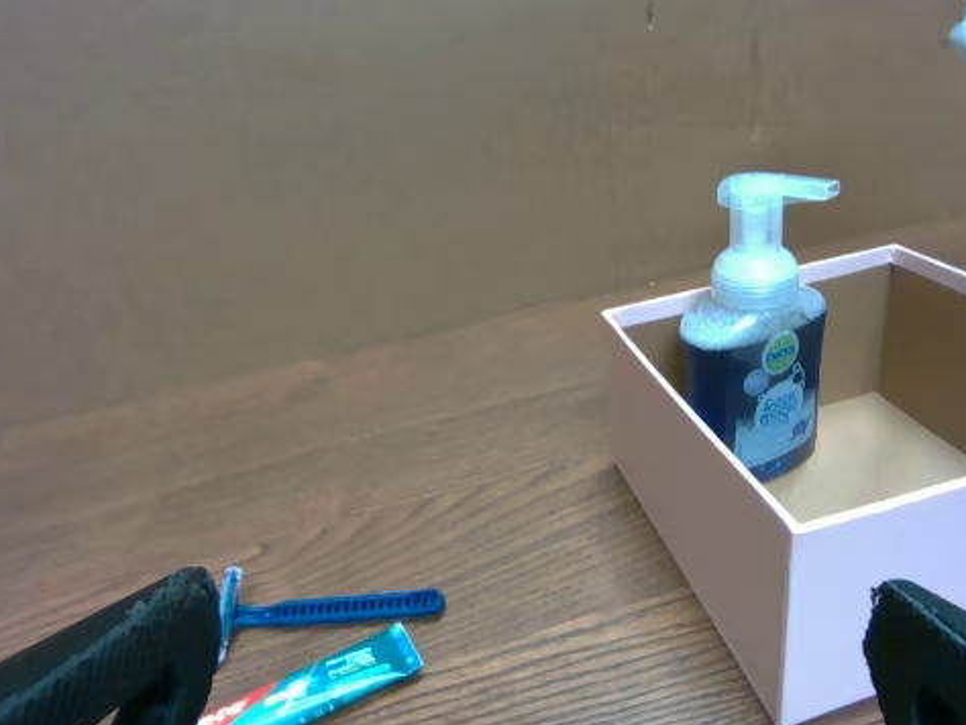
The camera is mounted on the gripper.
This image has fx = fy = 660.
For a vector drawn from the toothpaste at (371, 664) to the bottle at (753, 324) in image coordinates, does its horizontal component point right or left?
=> right
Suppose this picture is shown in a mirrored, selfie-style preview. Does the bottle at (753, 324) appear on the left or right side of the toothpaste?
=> left
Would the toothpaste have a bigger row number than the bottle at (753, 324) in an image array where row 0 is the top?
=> yes
